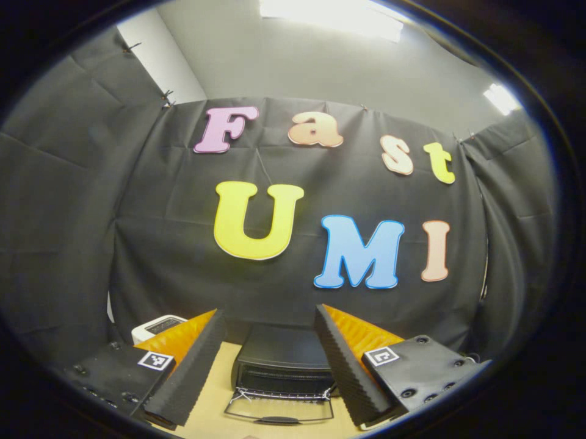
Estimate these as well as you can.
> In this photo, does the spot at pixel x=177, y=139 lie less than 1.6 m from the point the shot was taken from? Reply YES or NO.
YES.
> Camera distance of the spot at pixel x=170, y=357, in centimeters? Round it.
6 cm.
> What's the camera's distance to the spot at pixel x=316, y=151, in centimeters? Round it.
81 cm.
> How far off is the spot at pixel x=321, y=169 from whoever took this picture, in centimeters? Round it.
79 cm.
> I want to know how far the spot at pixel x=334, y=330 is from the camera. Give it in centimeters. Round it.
11 cm.
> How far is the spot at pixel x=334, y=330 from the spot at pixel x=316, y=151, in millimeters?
819 mm.
